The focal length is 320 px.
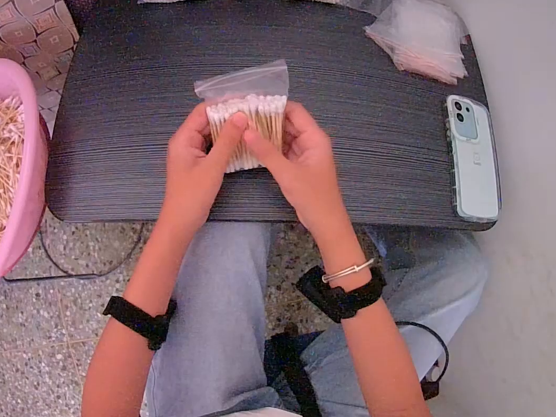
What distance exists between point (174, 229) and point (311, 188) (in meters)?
0.128

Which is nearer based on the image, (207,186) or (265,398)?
(207,186)

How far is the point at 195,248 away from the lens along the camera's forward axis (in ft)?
1.119

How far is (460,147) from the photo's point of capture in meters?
0.357

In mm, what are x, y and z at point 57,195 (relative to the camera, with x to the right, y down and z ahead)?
(-262, -25, 321)

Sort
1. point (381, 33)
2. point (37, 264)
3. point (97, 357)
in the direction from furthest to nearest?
point (37, 264)
point (381, 33)
point (97, 357)

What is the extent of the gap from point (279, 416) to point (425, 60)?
0.498 m

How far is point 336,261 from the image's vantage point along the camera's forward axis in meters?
0.303

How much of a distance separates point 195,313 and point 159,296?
70mm

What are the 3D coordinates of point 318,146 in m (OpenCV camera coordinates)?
(0.036, -0.057, 0.290)

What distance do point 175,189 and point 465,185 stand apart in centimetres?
33.2

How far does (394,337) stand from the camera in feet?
0.991

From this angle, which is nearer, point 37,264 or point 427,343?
point 427,343

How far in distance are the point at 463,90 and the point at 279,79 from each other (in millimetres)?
281

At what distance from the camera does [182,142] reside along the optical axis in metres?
0.271

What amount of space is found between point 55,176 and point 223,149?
0.226 m

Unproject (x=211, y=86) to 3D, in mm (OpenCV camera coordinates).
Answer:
(-55, -102, 252)

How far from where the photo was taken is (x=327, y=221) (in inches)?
11.78

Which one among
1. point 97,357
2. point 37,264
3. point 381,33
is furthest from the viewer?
point 37,264

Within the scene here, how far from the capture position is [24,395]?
65.3 centimetres

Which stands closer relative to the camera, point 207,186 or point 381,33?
point 207,186

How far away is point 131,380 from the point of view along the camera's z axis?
249 millimetres

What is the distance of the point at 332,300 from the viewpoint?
0.325 metres
